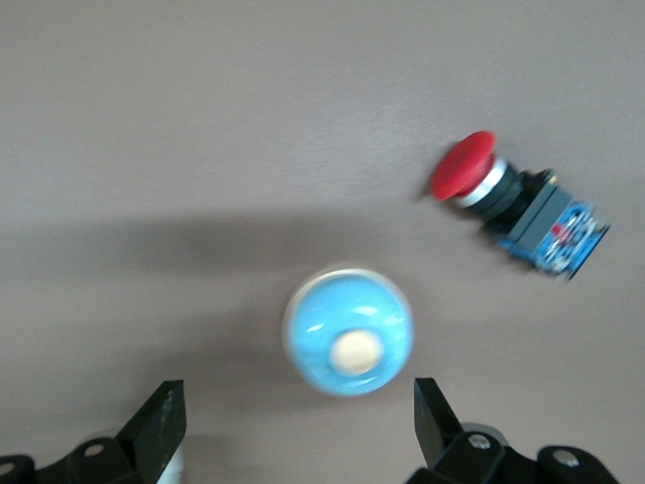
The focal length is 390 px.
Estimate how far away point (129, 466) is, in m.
0.093
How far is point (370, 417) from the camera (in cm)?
21.6
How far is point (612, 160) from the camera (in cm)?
20.3
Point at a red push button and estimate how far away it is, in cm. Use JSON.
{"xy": [503, 197], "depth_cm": 17.3}
